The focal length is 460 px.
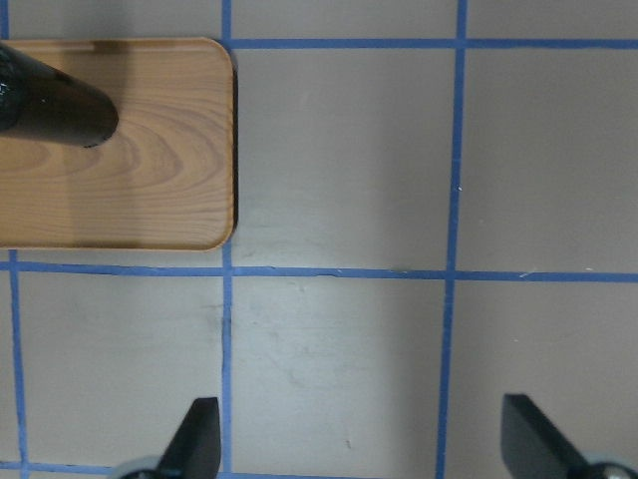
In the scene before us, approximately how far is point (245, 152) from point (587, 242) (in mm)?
373

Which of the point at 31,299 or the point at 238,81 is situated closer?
the point at 238,81

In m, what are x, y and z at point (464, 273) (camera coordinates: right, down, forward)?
(0.150, 0.038, 0.492)

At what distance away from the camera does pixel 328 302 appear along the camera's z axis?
502mm

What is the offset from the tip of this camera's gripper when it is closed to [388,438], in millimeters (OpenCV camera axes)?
(60, 164, 353)

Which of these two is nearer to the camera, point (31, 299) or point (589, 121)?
point (589, 121)

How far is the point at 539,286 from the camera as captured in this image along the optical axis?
490mm

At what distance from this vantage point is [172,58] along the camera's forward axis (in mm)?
481

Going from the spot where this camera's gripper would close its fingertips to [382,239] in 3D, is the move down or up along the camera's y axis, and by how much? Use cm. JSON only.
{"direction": "up", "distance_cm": 5.8}

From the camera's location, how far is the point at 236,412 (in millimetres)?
519

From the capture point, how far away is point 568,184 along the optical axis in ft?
1.569

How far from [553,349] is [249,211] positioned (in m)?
0.360

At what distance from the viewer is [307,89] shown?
18.93 inches

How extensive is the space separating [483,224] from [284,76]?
0.853 ft

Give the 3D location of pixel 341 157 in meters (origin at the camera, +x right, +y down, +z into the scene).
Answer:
(0.019, -0.086, 0.486)

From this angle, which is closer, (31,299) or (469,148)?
(469,148)

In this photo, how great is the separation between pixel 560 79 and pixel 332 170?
25.0cm

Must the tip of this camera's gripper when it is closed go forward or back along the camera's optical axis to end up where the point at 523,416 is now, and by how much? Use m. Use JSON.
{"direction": "back", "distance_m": 0.030}

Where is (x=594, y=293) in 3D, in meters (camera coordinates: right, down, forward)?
(0.288, 0.058, 0.488)

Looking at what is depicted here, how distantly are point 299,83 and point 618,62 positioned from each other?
12.78 inches

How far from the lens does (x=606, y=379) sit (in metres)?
0.496

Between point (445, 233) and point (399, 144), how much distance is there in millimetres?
105

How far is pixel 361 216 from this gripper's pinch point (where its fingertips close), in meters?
0.342

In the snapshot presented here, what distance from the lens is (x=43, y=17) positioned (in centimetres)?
48.6

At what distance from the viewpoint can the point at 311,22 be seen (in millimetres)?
474
